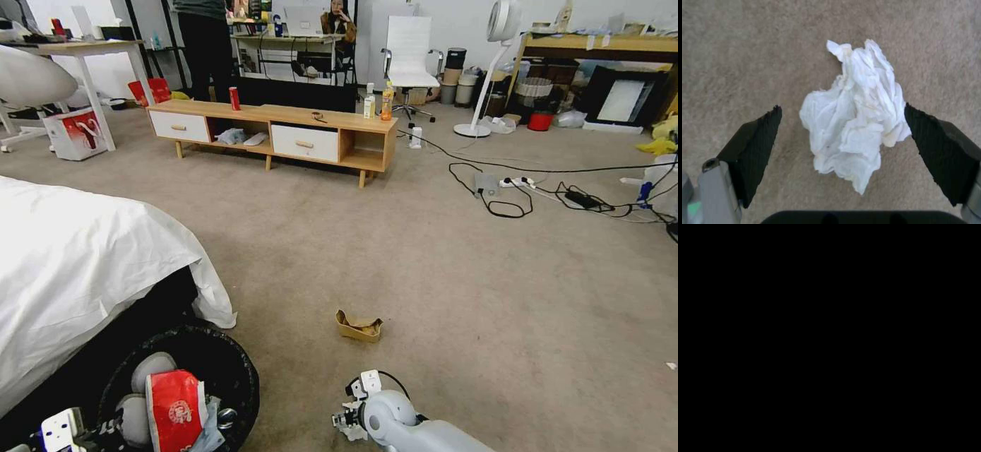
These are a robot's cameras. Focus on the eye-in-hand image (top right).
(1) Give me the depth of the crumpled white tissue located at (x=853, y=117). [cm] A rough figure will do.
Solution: 14
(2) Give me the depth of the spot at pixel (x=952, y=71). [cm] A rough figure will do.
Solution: 15
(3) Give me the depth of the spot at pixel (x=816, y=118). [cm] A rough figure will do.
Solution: 14
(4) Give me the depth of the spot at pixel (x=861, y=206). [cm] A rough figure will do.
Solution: 15
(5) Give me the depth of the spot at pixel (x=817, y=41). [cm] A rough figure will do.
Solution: 15
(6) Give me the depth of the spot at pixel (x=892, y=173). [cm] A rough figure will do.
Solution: 15
